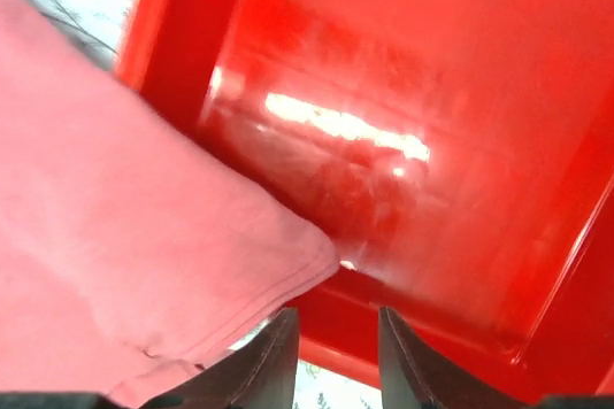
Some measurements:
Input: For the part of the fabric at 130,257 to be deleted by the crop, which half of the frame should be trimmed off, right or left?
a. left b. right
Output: a.
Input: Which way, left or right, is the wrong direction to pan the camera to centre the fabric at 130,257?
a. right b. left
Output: a.
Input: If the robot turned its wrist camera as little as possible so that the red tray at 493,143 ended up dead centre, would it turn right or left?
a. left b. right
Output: b.
